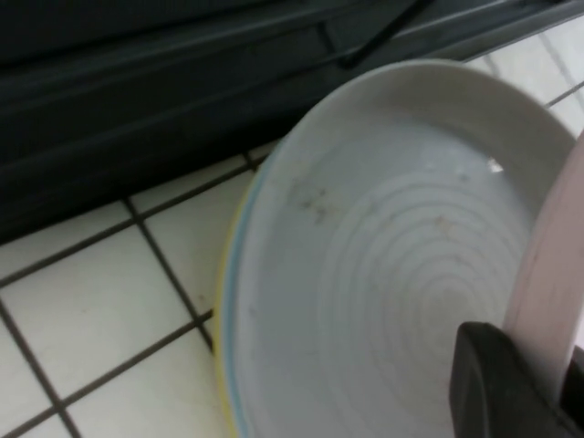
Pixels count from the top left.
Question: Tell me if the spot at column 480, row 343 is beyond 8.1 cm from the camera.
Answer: yes

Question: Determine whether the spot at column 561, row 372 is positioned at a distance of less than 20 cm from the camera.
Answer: yes

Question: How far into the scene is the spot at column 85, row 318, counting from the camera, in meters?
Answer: 0.188 m

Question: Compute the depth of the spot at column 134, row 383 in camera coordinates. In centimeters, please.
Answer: 19.2 cm

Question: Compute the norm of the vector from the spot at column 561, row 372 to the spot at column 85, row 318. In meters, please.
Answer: 0.149 m

